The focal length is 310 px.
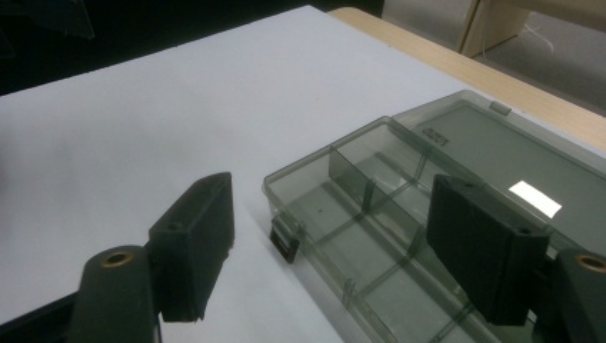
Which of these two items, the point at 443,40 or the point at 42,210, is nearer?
the point at 42,210

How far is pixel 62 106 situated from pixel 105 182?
0.518 ft

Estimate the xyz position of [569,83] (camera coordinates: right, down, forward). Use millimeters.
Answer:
(1264, -416, 1459)

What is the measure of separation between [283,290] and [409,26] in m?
2.161

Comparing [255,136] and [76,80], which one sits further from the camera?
[76,80]

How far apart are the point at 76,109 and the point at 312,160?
30.4 cm

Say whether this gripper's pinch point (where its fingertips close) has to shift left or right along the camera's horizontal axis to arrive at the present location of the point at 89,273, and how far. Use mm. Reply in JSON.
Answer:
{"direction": "left", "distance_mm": 50}

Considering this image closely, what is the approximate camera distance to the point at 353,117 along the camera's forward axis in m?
0.341

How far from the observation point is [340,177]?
0.262 metres

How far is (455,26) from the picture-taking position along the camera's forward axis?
1935 mm

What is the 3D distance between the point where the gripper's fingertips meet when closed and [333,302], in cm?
12.8

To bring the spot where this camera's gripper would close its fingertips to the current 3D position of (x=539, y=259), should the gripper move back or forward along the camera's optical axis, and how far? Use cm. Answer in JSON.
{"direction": "back", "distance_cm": 5.1}

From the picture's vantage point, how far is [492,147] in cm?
29.6

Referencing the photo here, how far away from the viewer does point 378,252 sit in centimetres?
23.1

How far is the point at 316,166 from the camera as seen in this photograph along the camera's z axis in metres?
0.257

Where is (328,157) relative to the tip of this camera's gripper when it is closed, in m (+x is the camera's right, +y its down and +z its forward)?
(0.012, -0.018, 0.146)

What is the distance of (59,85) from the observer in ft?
1.307

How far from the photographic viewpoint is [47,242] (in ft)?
0.805

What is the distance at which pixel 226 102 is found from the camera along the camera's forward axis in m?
0.365

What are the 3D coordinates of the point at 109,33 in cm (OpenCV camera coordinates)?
(-27.5, -19.7, 43.9)

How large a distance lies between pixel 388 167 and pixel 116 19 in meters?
0.425

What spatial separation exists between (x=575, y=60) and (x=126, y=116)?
208.8 centimetres

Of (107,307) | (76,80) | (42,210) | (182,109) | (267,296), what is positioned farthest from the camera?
(76,80)

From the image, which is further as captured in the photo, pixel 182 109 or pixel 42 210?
pixel 182 109

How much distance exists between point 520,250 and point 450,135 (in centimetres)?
26.5

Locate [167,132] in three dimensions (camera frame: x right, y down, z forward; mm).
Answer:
(-144, -42, 332)

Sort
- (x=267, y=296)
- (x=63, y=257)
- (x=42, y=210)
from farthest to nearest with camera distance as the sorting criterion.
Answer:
1. (x=42, y=210)
2. (x=63, y=257)
3. (x=267, y=296)
